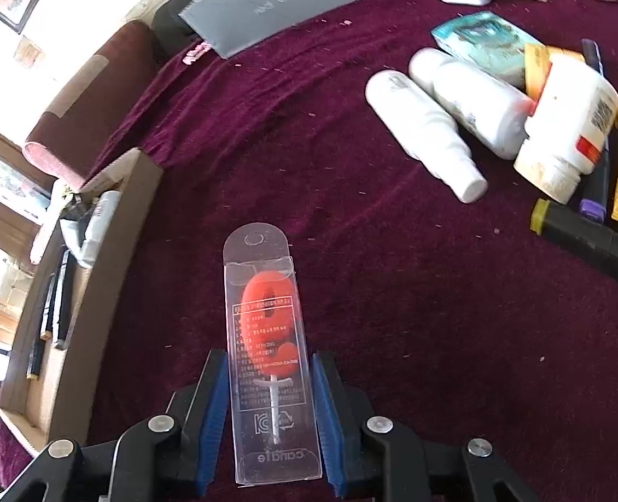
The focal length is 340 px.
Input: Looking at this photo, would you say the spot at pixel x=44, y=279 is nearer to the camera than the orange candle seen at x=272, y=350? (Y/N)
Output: N
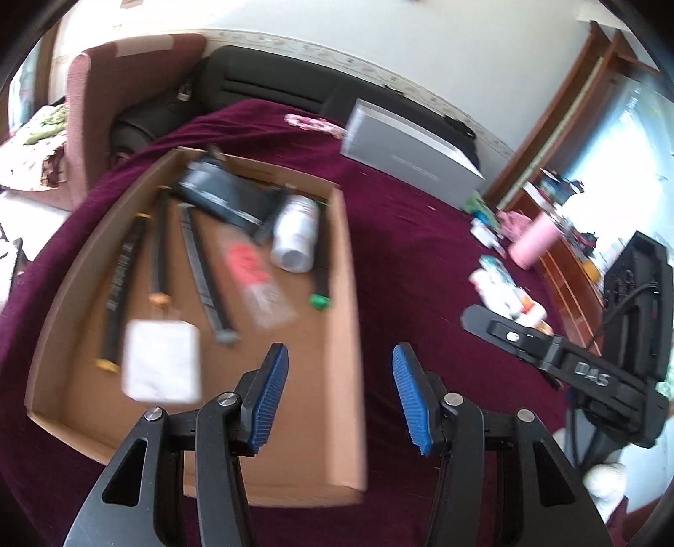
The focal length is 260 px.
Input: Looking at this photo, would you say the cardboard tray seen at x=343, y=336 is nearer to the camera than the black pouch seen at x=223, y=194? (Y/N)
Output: Y
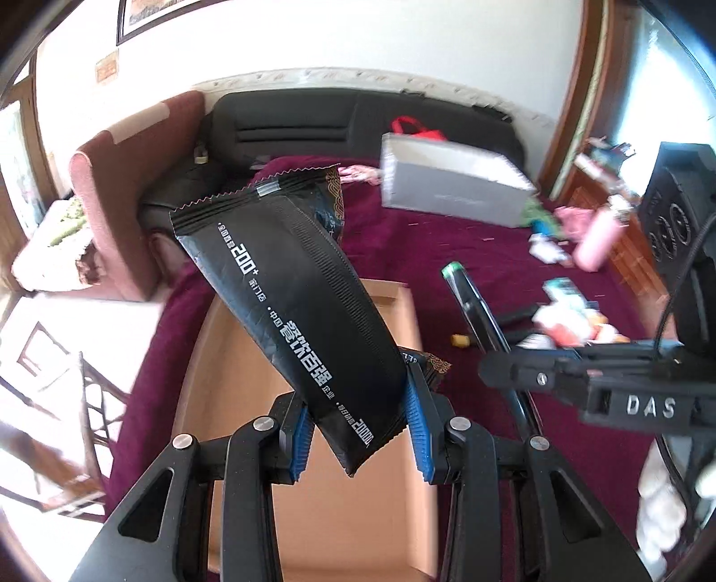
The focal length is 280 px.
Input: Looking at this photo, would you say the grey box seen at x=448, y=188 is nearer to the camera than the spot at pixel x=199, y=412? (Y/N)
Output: N
